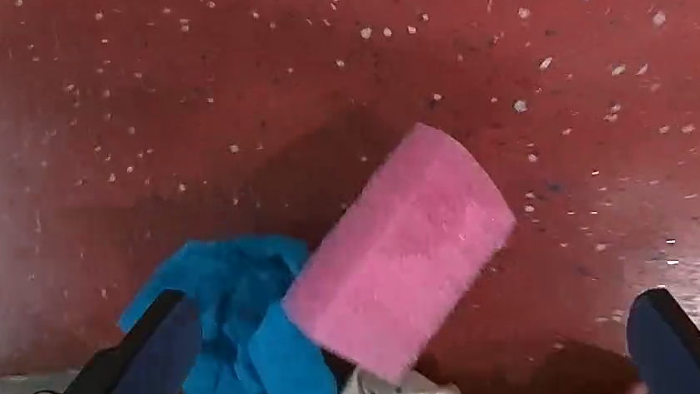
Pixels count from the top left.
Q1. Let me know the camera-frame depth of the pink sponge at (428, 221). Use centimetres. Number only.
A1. 15.1

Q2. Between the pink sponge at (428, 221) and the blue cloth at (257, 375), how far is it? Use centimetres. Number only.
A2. 7.7

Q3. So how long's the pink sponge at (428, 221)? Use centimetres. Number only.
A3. 7.2

